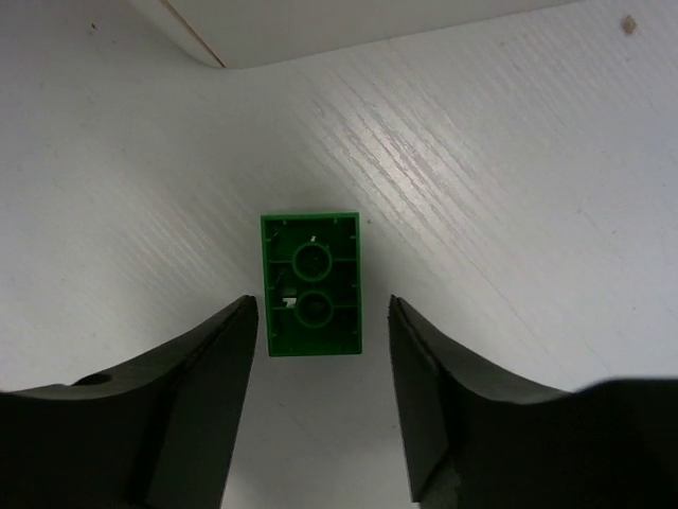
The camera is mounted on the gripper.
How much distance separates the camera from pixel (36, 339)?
about 16.0 centimetres

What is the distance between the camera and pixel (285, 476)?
about 17.2 centimetres

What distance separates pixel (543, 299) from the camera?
about 16.1 centimetres

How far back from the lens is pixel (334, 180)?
about 15.2 centimetres

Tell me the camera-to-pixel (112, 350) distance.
about 16.1 centimetres

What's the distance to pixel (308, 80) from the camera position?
about 14.6 centimetres

